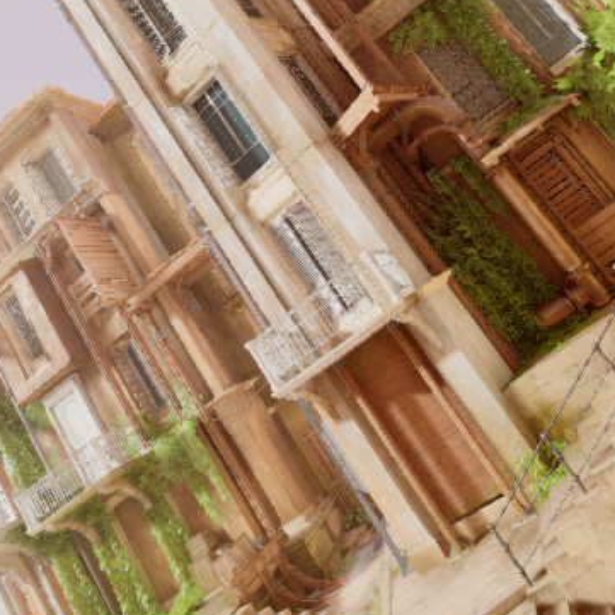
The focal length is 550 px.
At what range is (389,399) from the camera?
11756 mm

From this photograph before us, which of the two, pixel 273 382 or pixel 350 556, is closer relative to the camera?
pixel 273 382

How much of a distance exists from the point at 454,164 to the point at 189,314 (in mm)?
9797

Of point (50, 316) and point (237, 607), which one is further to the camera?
point (50, 316)

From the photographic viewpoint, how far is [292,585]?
1551 centimetres

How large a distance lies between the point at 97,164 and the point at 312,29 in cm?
929

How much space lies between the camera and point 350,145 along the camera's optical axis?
11845mm

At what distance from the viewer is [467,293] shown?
1161 centimetres

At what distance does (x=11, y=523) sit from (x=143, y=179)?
40.2 ft

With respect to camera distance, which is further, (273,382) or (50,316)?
(50,316)

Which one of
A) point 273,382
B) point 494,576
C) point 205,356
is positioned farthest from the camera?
point 205,356

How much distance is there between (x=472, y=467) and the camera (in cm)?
1120

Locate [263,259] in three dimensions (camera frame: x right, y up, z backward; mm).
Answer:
(-975, 1159, -12451)

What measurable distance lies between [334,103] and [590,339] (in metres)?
8.32

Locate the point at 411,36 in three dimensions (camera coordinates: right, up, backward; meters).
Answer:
(2.66, 6.95, -12.95)

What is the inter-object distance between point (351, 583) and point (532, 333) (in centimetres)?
765

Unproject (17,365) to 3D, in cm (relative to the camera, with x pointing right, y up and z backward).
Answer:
(-986, -179, -1996)

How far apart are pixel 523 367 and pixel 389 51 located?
8.37 m

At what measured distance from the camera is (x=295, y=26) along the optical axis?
13906 millimetres

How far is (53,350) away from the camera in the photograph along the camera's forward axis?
19.4m

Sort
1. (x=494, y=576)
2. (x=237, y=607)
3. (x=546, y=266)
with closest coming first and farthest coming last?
(x=494, y=576) < (x=546, y=266) < (x=237, y=607)

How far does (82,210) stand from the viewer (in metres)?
19.0

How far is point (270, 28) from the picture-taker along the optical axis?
1359 cm
